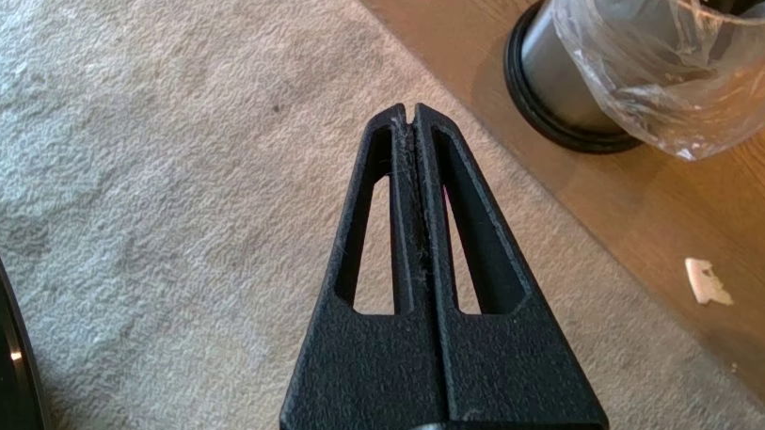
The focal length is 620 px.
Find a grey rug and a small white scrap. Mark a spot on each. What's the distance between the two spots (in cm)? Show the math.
Grey rug: at (136, 58), depth: about 81.1 cm
Small white scrap: at (709, 292), depth: about 74.3 cm
Gap across the image: about 77.9 cm
Depth gap = 81.1 - 74.3 = 6.8 cm
Total distance = sqrt(gap across the image^2 + depth gap^2) = sqrt(77.9^2 + 6.8^2) = 78.2 cm
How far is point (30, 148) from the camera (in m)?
0.766
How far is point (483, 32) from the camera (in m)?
0.851
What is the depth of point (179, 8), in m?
0.837
